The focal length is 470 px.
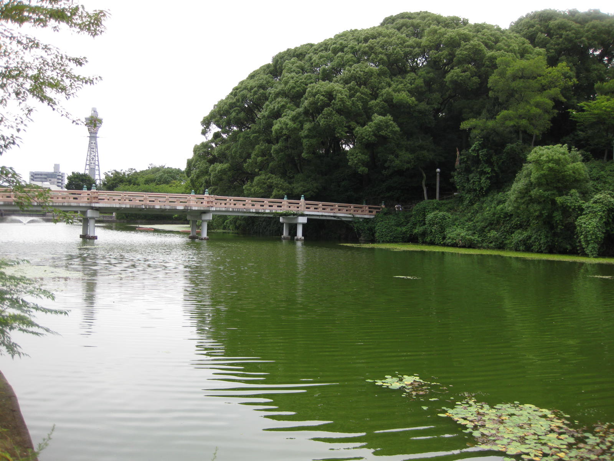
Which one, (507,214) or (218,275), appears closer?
(218,275)

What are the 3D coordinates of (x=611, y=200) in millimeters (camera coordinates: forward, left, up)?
(19281, -12472, 1234)

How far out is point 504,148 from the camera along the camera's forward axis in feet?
88.7

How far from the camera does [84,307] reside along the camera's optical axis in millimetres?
7844

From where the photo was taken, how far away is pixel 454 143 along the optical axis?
33.1 meters

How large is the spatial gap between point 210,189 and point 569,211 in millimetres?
27277

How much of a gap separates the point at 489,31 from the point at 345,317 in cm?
2867

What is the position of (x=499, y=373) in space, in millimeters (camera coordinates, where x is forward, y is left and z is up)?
(5152, -2106, -1564)

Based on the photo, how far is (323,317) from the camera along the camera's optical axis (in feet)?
25.5

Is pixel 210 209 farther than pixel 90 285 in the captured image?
Yes

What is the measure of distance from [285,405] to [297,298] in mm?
5238

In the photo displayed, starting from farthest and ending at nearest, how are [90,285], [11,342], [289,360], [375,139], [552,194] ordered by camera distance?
1. [375,139]
2. [552,194]
3. [90,285]
4. [289,360]
5. [11,342]

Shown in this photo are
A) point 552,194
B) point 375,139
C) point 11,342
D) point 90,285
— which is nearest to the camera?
point 11,342

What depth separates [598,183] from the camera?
21.8m

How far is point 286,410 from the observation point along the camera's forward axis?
4090 millimetres

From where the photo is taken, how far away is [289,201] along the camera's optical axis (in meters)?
32.2

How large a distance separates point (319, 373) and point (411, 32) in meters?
32.9

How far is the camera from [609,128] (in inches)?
1037

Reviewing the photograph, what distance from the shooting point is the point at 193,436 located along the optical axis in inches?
141

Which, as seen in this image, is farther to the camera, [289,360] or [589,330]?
[589,330]

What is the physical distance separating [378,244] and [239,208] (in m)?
9.01

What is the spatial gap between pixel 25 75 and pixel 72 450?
5.00 meters

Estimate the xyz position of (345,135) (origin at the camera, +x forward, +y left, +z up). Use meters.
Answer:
(30.80, -2.55, 6.24)
